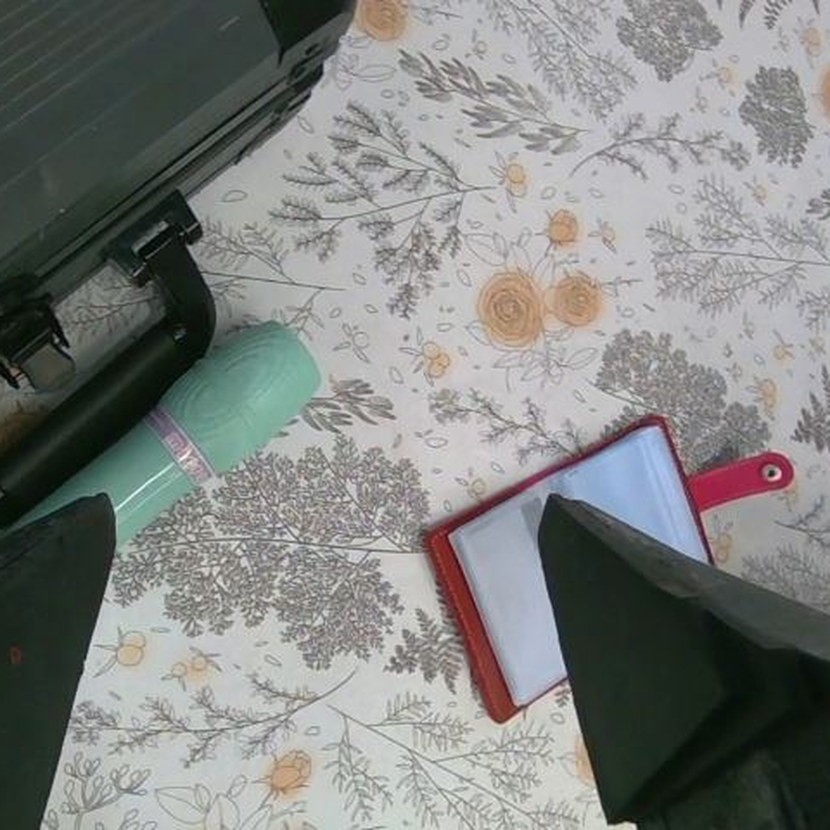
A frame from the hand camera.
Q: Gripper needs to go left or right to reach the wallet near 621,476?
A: right
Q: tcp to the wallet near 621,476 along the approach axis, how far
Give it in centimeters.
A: 14.7 cm
